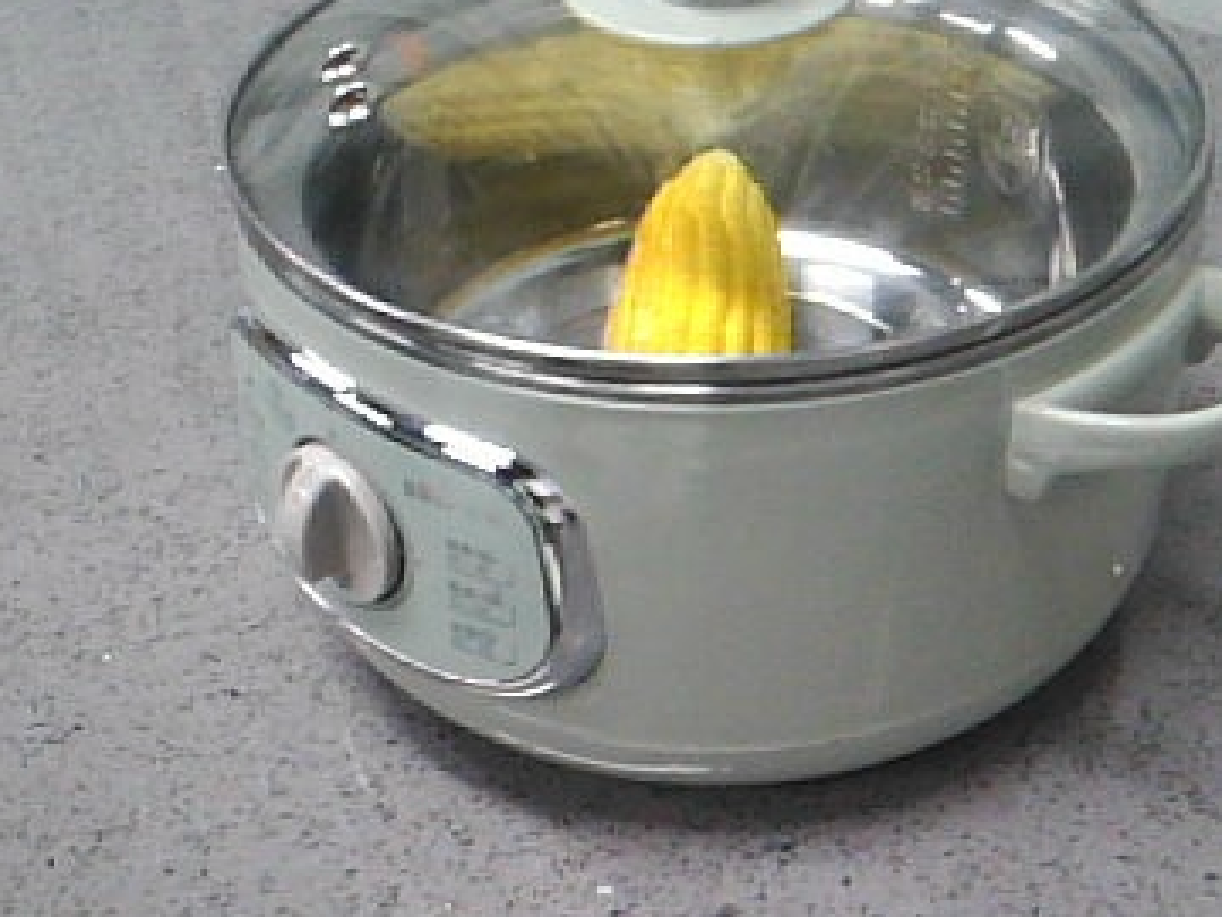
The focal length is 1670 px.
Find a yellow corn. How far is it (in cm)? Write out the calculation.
Pixel: (700, 263)
Edges: (629, 257), (778, 251)
Apparent span = √((778 - 629)² + (257 - 251)²) = 149 px
Actual span ≈ 4.0 cm
Distance from the camera = focal length × actual span / apparent span = 1670 × 4.0 / 149 = 44.8 cm
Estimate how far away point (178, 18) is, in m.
0.781
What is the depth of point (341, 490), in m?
0.367
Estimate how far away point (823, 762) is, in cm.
40.1
